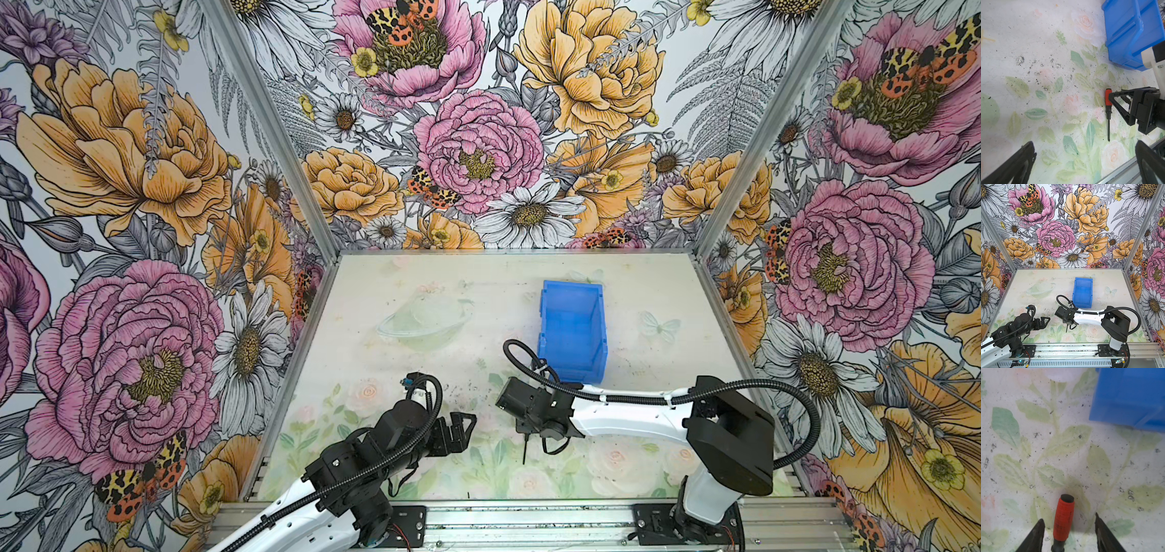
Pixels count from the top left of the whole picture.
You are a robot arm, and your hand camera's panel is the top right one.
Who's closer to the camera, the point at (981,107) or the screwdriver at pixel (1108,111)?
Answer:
point at (981,107)
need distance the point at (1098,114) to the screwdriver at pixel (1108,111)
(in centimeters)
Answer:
2.7
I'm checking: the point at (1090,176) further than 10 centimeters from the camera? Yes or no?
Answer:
Yes
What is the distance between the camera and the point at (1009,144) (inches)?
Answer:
6.7
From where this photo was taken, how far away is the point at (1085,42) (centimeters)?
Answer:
27.7
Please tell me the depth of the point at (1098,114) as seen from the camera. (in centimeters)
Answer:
25.2
